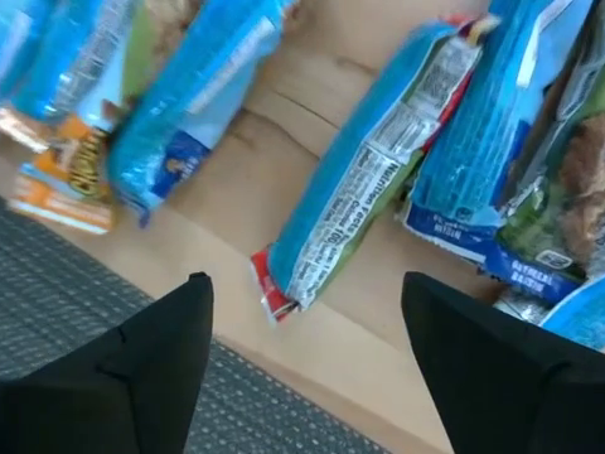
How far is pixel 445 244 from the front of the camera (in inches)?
6.06

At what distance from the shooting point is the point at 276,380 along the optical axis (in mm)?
192

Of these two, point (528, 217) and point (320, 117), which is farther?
point (320, 117)

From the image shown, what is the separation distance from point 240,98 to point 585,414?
0.145 meters

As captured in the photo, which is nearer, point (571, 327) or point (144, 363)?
point (144, 363)

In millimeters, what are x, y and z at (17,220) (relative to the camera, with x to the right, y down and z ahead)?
(-147, -4, 202)

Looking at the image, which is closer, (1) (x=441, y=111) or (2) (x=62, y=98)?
(1) (x=441, y=111)

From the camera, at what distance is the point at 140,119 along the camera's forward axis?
0.159m

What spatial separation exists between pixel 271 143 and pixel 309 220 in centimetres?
4.1

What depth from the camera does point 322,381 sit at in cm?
18.9

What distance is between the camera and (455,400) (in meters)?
0.086

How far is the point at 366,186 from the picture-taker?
0.150 metres

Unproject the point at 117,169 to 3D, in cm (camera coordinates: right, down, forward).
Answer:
(-7.5, -2.3, 16.2)

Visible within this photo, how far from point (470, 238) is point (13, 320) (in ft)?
0.754

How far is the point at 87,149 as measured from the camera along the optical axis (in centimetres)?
15.8

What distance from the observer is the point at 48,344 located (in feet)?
0.691

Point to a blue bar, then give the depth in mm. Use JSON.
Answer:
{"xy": [351, 207], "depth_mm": 152}

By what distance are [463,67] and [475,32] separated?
0.011 meters
